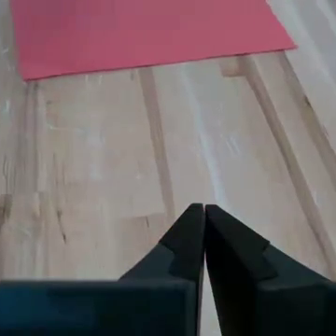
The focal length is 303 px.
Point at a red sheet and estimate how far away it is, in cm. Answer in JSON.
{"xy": [148, 34], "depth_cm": 33.3}
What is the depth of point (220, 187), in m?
0.257
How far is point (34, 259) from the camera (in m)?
0.207
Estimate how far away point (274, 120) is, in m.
0.302
